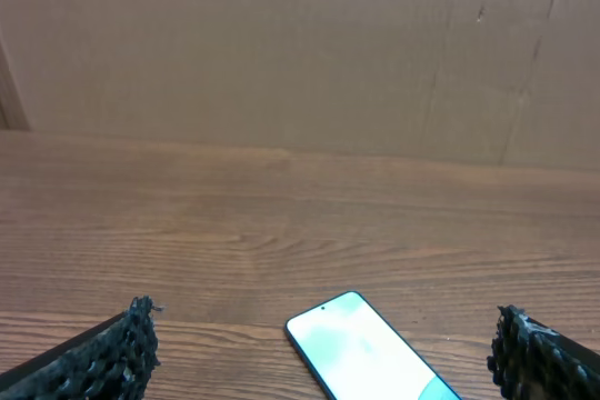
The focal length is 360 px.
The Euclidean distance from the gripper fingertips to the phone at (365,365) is 0.194 meters.
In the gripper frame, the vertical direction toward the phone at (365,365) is down.
